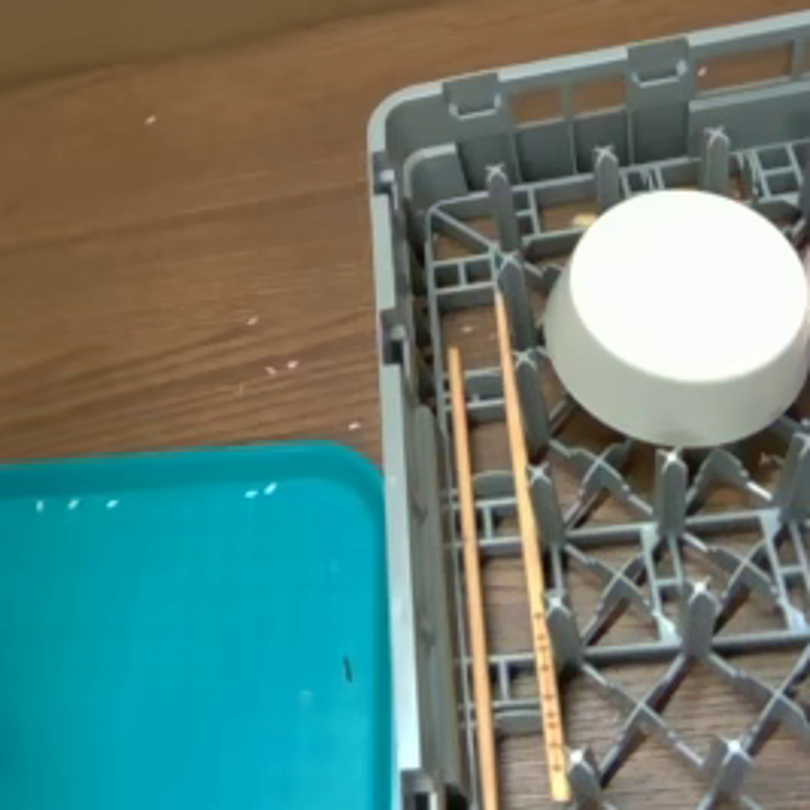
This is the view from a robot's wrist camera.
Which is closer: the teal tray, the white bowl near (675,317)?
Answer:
The white bowl.
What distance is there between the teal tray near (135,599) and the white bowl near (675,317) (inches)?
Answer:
11.9 inches.
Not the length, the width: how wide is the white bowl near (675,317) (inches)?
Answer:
4.2 inches.
